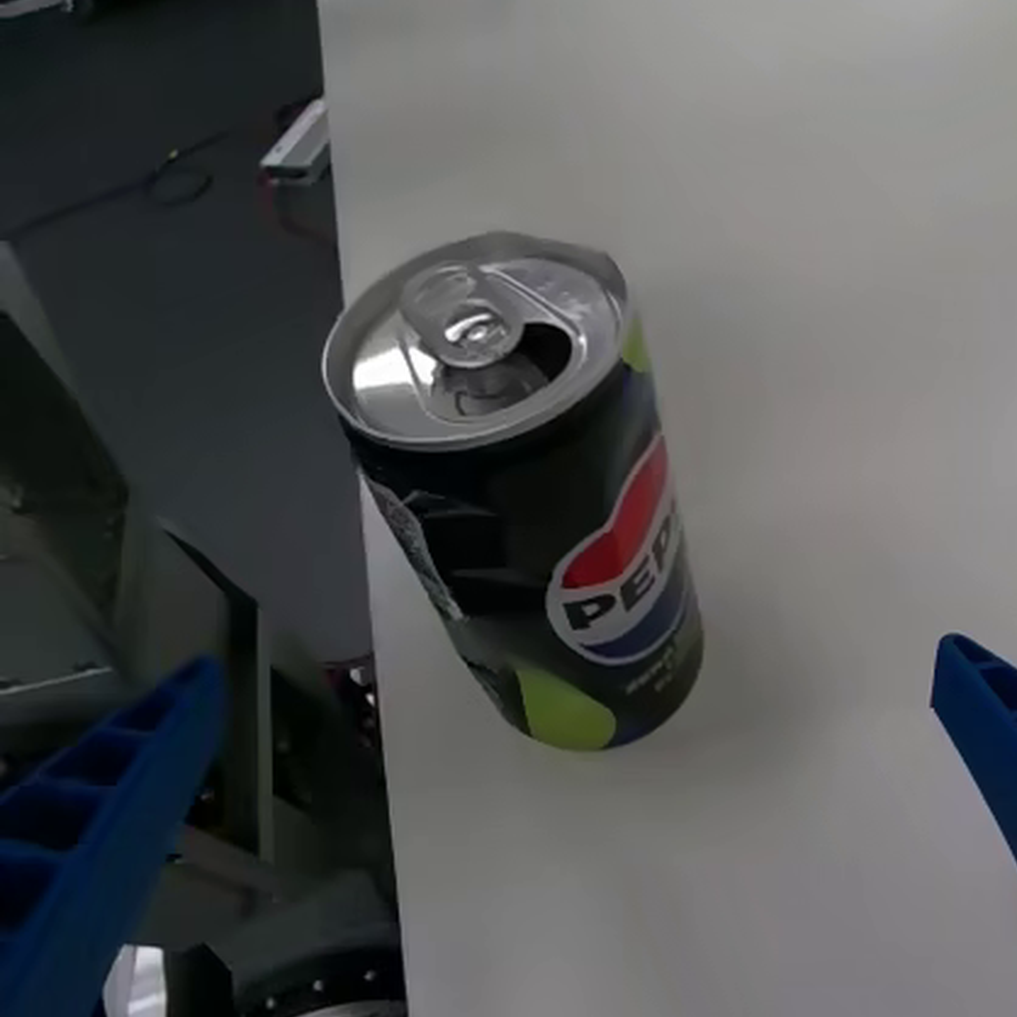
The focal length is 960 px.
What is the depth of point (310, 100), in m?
2.46
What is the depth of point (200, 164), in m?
2.32
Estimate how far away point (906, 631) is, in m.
0.21
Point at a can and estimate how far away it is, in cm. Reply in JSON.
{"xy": [517, 436], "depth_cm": 14.0}
